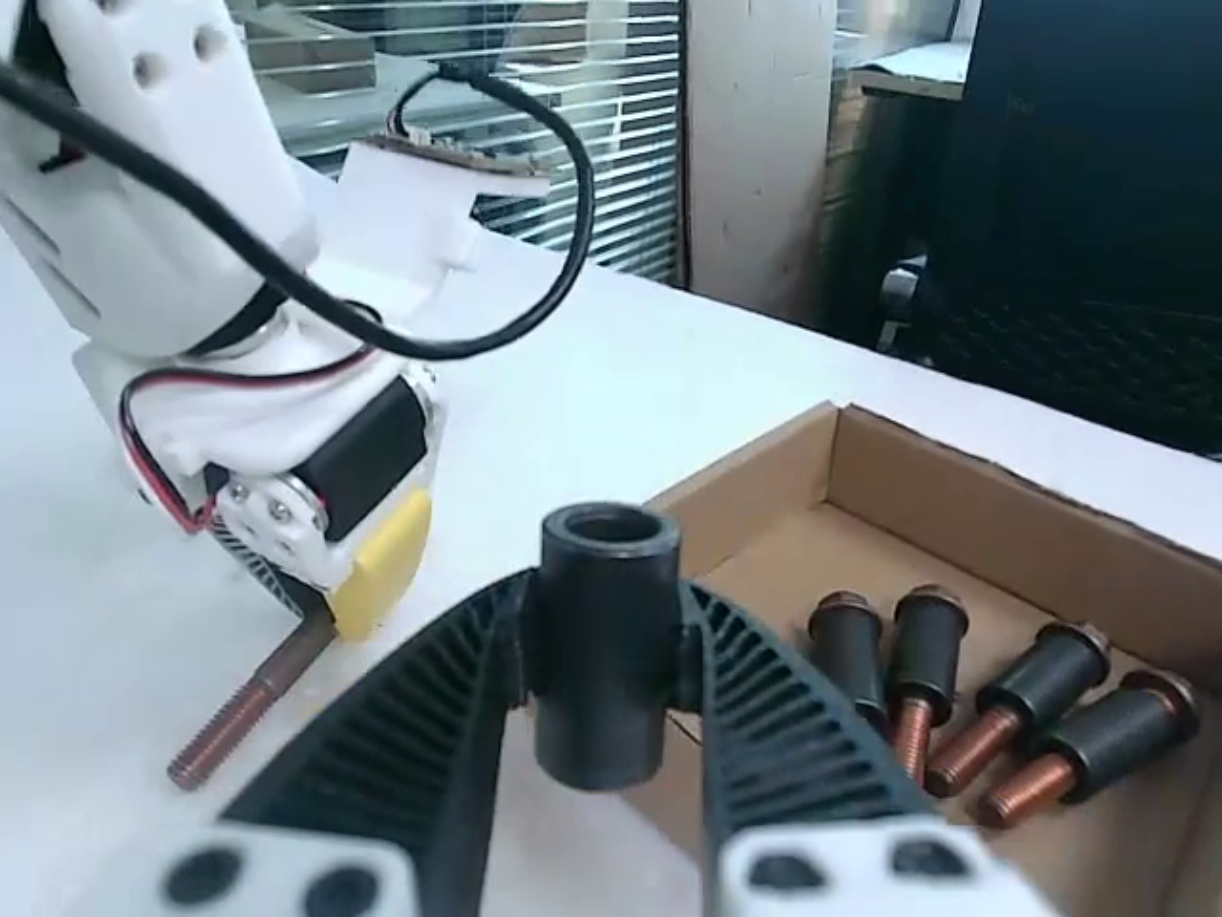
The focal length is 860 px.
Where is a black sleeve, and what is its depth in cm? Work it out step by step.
Pixel: (604, 640)
Endpoints: (527, 642), (681, 651)
Size in the image = √((681 - 527)² + (651 - 642)²) = 154 px
True size ≈ 2.2 cm
Depth = focal length × true size / size in the image = 860 × 2.2 / 154 = 12.3 cm
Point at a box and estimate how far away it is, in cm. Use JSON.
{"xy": [995, 553], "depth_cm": 28.0}
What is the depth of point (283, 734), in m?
0.22
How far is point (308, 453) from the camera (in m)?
0.18
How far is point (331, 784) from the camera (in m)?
0.09
